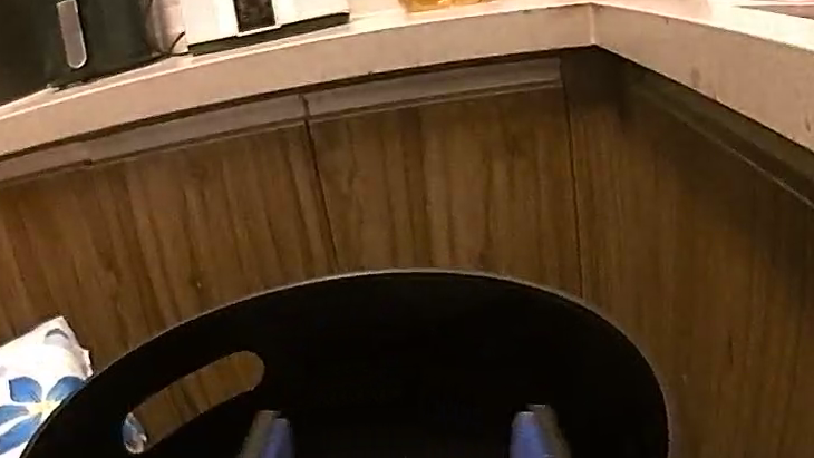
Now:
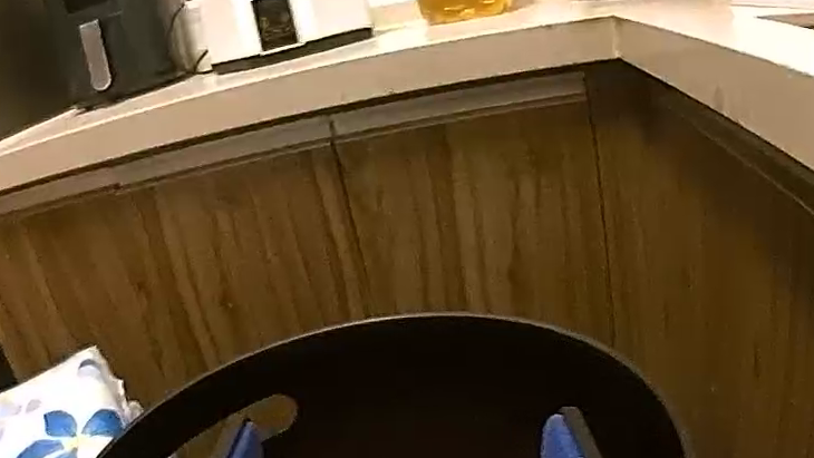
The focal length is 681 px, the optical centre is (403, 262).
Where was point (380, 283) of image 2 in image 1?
[349, 262]
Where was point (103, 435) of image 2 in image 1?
[63, 398]
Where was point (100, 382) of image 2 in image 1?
[66, 351]
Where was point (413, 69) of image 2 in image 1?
[389, 51]
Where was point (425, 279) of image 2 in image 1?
[394, 260]
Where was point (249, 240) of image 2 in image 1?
[219, 218]
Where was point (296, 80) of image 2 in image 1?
[271, 59]
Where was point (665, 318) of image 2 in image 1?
[634, 306]
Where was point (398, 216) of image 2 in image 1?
[369, 198]
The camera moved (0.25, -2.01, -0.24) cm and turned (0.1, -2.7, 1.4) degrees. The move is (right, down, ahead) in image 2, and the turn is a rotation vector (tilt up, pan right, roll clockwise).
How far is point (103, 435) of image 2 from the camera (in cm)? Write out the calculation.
In image 1: (63, 398)
Lens distortion: too large to triangulate
Estimated depth ≈ 43.7 cm
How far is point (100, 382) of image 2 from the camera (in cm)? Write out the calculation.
In image 1: (66, 351)
Lens distortion: too large to triangulate
Estimated depth ≈ 51.4 cm
